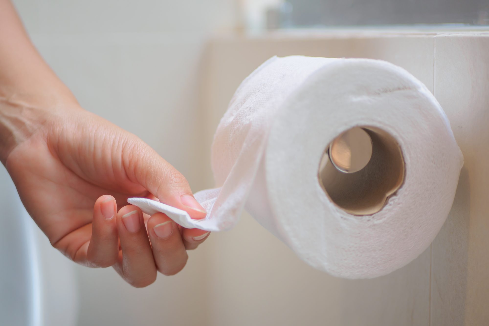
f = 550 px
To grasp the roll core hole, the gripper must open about 4.1 centimeters.
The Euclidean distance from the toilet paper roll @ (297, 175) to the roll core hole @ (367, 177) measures 8.3 centimeters.
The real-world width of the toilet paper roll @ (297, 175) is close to 9.4 centimeters.
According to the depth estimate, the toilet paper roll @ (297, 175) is 23.6 centimeters from the camera.
